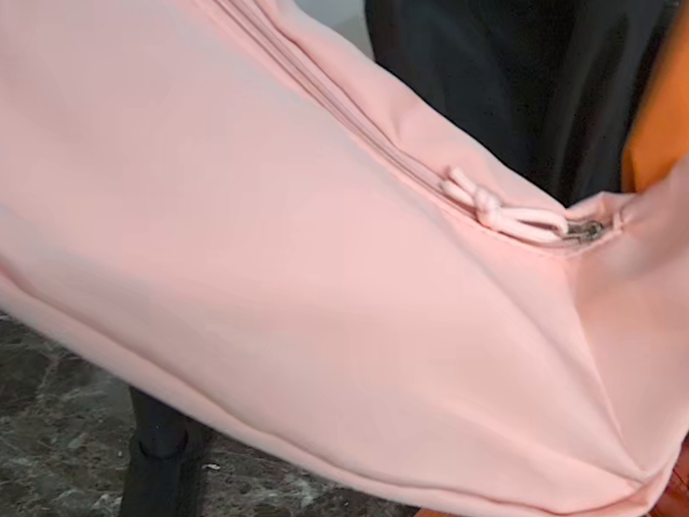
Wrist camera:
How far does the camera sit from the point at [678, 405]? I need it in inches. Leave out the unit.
6.5
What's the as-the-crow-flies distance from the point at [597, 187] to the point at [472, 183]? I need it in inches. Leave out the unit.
2.3
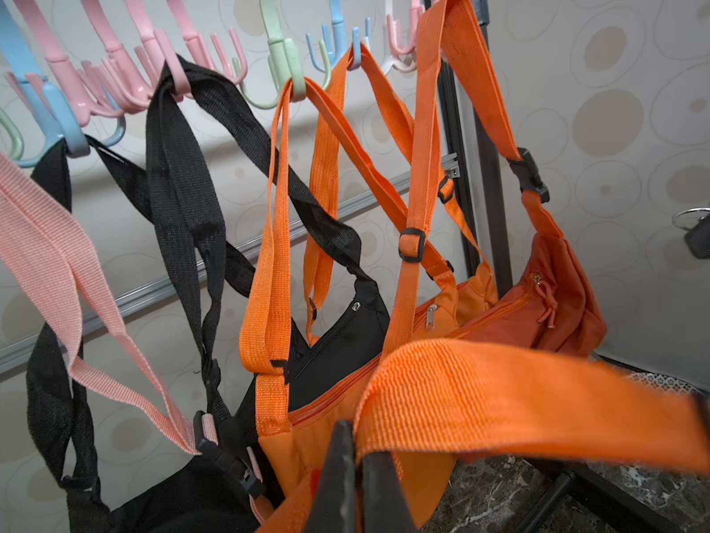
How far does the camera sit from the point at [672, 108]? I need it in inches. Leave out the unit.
18.2
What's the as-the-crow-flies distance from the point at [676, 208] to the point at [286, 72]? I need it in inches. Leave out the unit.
26.1
